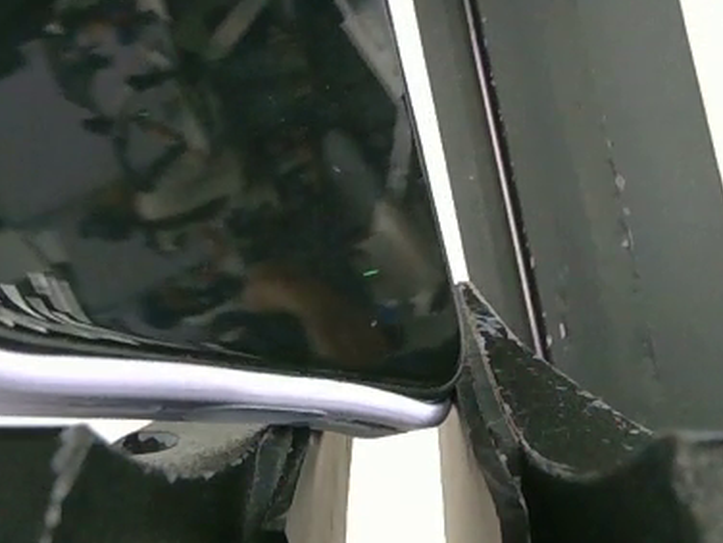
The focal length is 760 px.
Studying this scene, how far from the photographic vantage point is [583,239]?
420mm

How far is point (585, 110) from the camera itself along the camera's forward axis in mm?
426

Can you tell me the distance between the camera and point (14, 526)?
0.034m

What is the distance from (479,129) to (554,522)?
1.292 ft

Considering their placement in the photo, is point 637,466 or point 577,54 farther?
point 577,54

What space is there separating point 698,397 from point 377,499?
0.188 m

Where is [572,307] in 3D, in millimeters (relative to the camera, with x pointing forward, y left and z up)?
(417, -117, -19)

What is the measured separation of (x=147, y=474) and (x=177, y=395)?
4.1 centimetres

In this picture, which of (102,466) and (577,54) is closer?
(102,466)

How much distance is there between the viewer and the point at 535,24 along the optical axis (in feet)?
1.398

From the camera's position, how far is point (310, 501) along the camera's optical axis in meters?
0.075

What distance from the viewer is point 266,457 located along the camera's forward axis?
0.226ft

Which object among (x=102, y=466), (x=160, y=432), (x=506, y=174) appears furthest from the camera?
(x=506, y=174)

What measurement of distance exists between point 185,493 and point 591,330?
0.397 m

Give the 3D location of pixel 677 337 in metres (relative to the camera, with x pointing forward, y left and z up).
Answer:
(0.421, -0.179, -0.037)

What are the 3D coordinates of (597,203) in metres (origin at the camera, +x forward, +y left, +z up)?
(0.423, -0.135, 0.039)

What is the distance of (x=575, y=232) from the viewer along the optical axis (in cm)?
42.1

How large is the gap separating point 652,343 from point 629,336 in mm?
14

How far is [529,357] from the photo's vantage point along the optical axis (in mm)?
103

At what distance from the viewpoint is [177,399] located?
0.081 meters

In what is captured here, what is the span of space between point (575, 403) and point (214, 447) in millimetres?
41

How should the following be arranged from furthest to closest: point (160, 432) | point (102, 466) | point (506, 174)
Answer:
1. point (506, 174)
2. point (160, 432)
3. point (102, 466)
